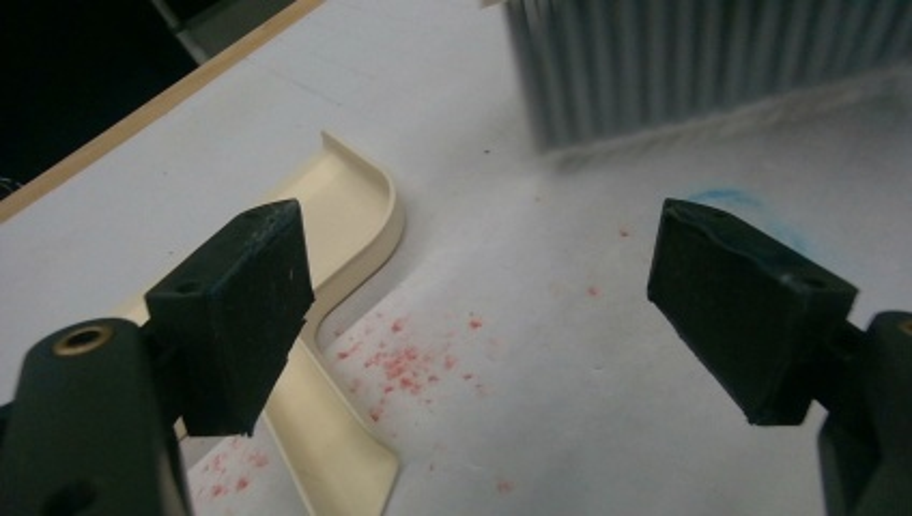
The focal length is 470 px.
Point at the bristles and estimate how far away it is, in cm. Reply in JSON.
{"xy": [697, 65], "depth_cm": 18.0}
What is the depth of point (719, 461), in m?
0.132
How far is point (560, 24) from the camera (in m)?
0.170
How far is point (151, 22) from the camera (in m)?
1.343
